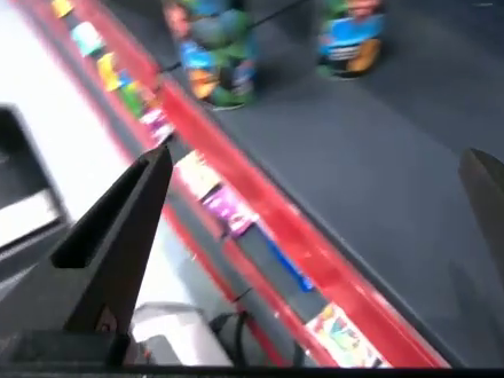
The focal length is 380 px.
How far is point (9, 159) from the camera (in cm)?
51.4
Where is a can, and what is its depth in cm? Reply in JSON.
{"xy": [351, 7], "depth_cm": 31.9}
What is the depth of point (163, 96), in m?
0.414
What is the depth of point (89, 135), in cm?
155.9
